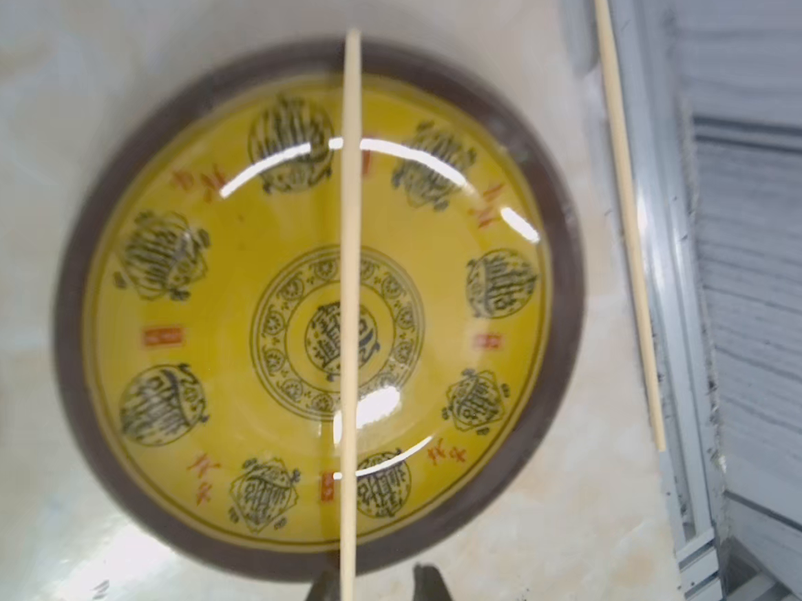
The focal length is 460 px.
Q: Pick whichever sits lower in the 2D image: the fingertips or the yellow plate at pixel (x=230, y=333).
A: the fingertips
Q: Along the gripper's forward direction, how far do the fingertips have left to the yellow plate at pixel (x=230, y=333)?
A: about 54 mm
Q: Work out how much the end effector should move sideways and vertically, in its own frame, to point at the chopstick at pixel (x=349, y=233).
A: left by 10 mm and up by 49 mm
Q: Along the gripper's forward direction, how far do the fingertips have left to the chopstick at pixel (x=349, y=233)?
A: about 63 mm
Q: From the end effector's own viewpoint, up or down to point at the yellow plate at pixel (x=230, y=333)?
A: up
